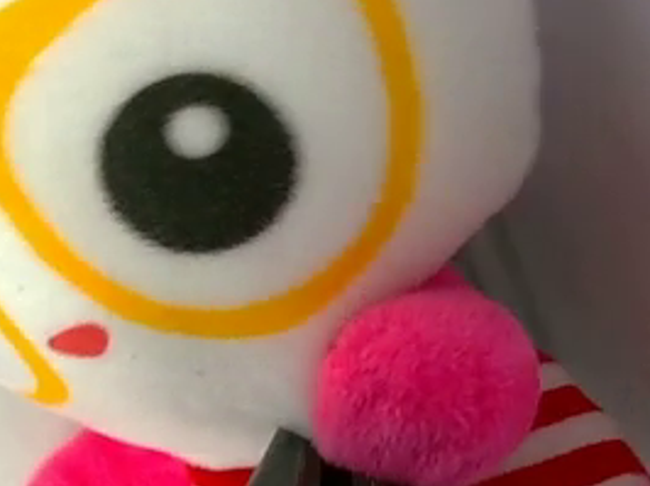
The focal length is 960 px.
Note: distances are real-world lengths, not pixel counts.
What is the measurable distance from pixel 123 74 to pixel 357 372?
43 mm

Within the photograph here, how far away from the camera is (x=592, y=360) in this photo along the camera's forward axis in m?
0.199

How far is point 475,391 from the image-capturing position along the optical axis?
11.2 cm

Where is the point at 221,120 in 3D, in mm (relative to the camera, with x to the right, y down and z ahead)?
(-11, -13, 107)

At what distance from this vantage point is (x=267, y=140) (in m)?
0.108

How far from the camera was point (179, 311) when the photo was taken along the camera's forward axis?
114mm

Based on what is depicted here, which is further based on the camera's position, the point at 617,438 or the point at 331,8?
the point at 617,438

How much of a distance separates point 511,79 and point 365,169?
0.024 meters

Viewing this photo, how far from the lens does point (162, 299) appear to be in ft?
0.372

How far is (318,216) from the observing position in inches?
4.39

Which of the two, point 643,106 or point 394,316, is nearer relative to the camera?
point 394,316

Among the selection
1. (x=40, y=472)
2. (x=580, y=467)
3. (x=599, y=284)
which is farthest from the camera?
(x=599, y=284)

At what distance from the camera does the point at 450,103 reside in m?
0.115

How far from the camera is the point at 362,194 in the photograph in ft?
0.368

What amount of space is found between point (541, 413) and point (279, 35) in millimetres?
65

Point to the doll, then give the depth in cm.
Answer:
[172,130], 10.7 cm

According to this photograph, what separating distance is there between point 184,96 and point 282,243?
0.020 meters

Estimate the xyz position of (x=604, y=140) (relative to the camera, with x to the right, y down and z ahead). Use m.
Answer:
(0.060, -0.022, 0.204)
